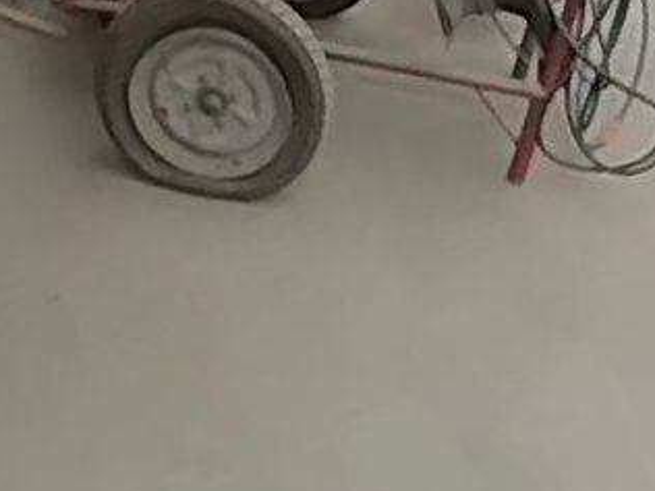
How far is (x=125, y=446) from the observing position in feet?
6.654

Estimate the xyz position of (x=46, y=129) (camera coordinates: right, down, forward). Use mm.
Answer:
(-563, -233, 2627)

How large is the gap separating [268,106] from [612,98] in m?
0.744

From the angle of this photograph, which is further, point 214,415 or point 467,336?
point 467,336

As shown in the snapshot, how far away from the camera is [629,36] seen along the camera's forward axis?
8.898ft

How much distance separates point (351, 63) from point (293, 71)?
0.651 ft

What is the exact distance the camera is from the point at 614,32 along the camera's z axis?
2715 mm

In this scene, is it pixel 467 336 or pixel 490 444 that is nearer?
pixel 490 444

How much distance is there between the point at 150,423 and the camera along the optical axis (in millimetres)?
2072

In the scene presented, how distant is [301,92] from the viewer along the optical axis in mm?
2551

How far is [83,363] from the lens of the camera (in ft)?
7.054

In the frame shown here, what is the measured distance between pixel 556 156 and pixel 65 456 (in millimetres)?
1307

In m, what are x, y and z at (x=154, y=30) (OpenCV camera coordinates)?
(-0.335, -0.417, 2.527)

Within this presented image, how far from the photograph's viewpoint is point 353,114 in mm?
2673

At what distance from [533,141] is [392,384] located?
2.514 feet

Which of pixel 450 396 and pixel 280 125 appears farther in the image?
pixel 280 125

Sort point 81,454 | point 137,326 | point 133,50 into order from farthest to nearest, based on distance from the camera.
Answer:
point 133,50 > point 137,326 > point 81,454

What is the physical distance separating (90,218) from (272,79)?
17.40 inches

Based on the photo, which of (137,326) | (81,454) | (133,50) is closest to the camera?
(81,454)

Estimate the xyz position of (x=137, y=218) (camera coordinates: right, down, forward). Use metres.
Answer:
(-0.360, -0.051, 2.479)

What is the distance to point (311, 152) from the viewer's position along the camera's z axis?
260.9cm

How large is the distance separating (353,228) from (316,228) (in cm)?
7.9

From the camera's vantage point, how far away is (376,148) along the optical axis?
270.0 centimetres
